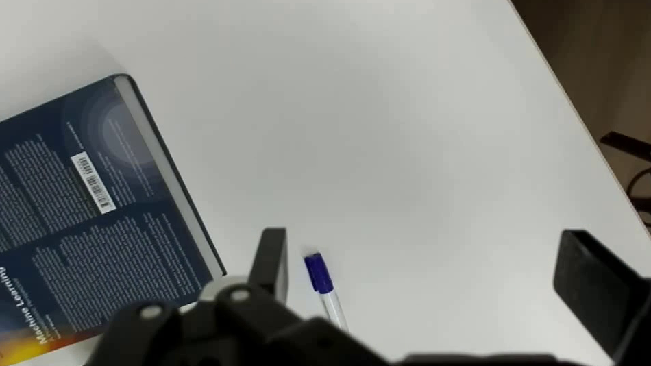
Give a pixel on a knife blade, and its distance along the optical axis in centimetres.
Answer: No knife blade in view.
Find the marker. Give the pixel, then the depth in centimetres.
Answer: (319, 274), 48.4 cm
